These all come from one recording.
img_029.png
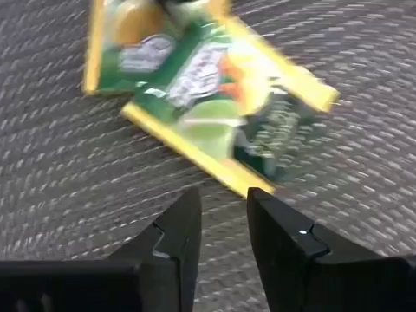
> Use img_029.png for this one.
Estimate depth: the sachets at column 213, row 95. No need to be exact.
Roughly 5 inches
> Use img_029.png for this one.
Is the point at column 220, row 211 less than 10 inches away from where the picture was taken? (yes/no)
Yes
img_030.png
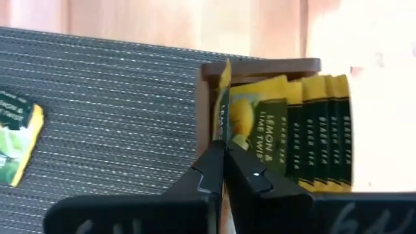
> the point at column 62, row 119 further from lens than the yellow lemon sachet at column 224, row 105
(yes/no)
Yes
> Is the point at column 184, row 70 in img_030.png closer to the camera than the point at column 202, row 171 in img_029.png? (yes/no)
No
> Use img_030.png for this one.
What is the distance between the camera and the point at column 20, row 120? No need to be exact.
Roughly 7 inches
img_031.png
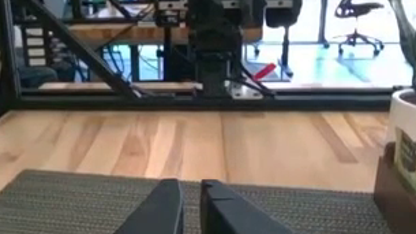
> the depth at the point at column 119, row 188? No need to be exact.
Roughly 20 inches
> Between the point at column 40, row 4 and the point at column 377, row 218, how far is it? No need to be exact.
Roughly 23 inches
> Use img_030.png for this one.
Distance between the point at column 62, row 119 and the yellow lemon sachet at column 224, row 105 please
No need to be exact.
Roughly 6 inches
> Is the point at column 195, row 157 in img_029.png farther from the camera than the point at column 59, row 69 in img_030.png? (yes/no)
No
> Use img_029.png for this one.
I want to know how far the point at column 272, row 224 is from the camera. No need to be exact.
Roughly 3 inches
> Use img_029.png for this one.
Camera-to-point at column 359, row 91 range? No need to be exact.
Roughly 5 inches
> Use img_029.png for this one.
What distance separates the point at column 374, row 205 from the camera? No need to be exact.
Roughly 5 inches
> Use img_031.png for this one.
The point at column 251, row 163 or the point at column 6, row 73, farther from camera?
The point at column 6, row 73
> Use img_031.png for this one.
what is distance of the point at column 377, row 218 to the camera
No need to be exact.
Roughly 18 inches
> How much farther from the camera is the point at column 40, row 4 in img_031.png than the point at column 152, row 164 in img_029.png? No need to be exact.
23 inches
